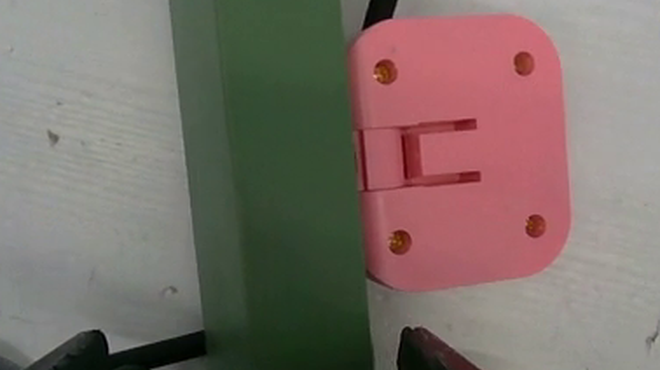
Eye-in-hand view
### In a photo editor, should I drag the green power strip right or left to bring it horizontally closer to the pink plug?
right

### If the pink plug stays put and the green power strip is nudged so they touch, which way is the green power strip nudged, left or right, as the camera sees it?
right

